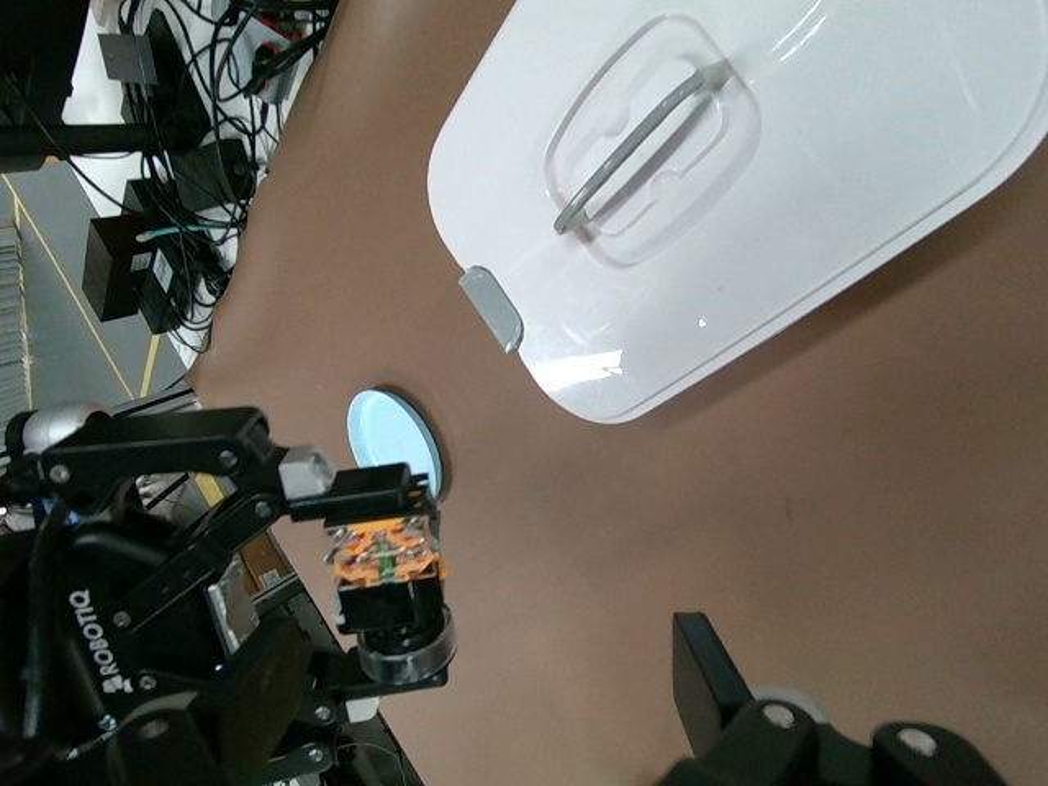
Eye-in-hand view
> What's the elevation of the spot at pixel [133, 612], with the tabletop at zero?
43 centimetres.
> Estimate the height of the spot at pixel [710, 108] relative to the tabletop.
15 centimetres.
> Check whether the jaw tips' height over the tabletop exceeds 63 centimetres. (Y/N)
N.
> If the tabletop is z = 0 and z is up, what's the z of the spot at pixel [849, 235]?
15 centimetres.
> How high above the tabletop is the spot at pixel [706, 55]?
15 centimetres.
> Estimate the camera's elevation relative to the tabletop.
48 centimetres.
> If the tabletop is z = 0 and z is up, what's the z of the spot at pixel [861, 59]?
15 centimetres.
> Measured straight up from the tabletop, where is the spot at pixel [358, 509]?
36 centimetres.
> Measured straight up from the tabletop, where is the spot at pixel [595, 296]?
16 centimetres.
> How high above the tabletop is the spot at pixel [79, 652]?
45 centimetres.
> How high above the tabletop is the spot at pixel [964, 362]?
0 centimetres.
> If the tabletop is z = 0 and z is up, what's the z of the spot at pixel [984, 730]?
0 centimetres.
